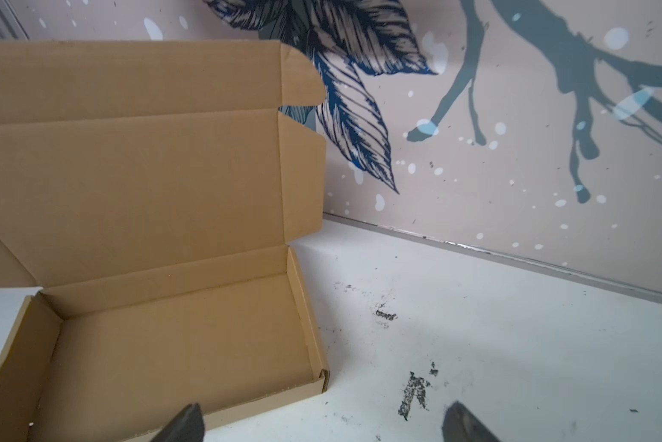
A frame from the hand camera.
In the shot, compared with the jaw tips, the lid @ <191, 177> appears higher.
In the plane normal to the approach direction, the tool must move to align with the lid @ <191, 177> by 0.122 metres to the left and 0.024 metres up.
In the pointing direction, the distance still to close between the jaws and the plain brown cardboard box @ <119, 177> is 0.195 metres.
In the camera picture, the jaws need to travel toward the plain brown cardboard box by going up.
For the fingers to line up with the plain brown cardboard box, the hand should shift 0.178 metres to the left.
